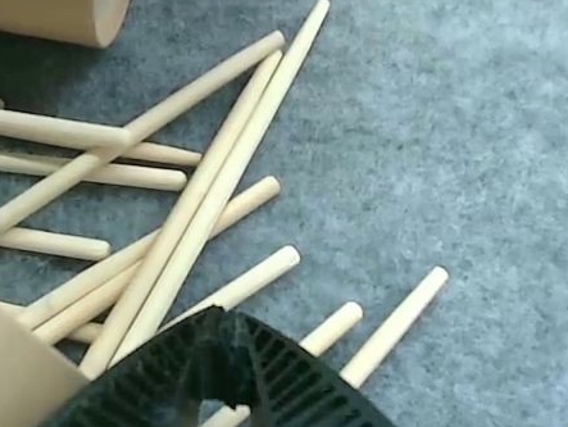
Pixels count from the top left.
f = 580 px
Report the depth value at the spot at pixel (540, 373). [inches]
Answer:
approx. 6.0 in
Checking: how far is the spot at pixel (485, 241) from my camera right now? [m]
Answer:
approx. 0.163 m
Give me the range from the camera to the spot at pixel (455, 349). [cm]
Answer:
approx. 15.4 cm
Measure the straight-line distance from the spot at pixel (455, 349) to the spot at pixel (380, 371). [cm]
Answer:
approx. 2.1 cm
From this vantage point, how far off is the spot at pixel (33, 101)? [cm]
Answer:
approx. 16.5 cm
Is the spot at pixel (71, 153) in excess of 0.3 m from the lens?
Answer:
no
